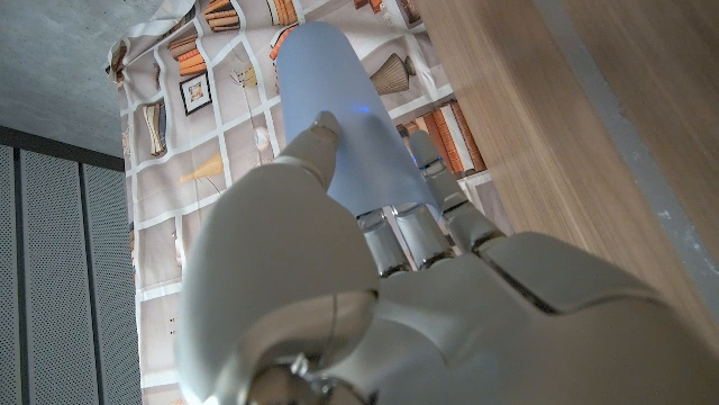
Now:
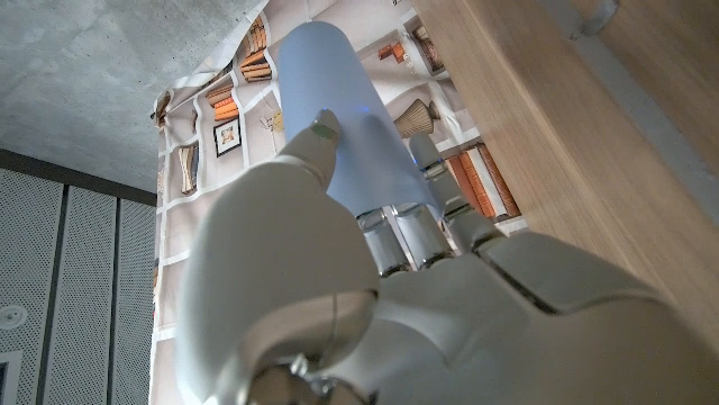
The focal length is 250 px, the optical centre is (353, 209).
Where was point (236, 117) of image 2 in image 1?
[204, 72]
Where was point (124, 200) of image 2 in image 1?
[86, 165]
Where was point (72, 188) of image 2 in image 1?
[24, 152]
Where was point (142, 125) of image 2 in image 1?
[96, 80]
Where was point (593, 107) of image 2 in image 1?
[544, 58]
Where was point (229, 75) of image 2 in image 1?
[192, 24]
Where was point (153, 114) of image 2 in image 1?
[108, 67]
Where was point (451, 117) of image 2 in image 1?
[426, 73]
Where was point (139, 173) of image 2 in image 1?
[101, 135]
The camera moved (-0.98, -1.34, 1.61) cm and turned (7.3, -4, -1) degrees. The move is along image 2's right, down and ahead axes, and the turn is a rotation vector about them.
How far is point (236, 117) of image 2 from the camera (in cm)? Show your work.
Same point in image 1: (204, 72)
Lens distortion: small, but non-square pixels can throw off triangulation
Estimated depth ≈ 73.6 cm
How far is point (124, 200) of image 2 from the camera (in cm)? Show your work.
Same point in image 1: (86, 165)
Lens distortion: small
Corrected for the turn = (86, 165) rotated by (-7.3, 4, 1) degrees = (125, 195)
Shift in y = 195 − 200 = -5 px, too small to triangulate
Estimated depth ≈ 131.6 cm
